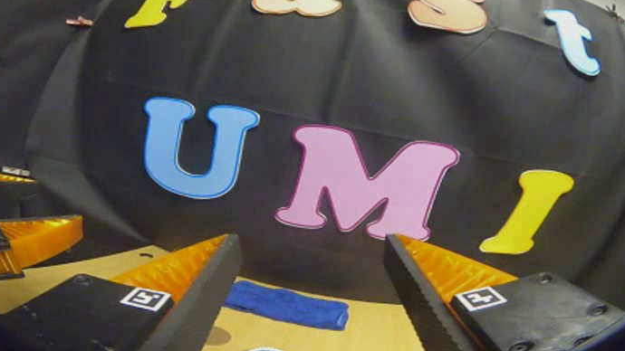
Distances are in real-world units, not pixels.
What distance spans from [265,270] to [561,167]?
0.879 meters

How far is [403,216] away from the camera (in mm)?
659

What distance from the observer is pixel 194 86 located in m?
0.741

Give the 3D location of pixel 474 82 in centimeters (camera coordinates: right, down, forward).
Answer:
(42.9, -26.2, 63.7)

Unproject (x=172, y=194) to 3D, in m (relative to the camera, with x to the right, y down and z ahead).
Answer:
(-0.392, 0.073, 0.747)

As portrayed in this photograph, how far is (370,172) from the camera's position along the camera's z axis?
0.674 meters

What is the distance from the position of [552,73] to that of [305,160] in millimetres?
811

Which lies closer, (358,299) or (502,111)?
(502,111)

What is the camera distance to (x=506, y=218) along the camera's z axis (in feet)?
2.033

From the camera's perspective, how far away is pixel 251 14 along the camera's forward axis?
0.748 meters

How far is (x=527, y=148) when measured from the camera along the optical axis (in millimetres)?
607

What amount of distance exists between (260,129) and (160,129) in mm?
304

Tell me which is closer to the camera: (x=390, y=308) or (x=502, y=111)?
(x=502, y=111)

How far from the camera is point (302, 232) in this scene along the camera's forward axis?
70.9 cm

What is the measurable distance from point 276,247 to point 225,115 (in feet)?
1.360

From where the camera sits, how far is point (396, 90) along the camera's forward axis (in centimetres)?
67.8

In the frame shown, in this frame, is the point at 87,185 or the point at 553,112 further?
the point at 87,185

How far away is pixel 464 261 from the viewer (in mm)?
110

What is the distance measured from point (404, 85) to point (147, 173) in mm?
770

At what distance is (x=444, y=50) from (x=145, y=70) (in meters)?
0.928

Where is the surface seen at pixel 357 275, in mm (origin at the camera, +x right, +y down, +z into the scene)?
(114, 298, 706)
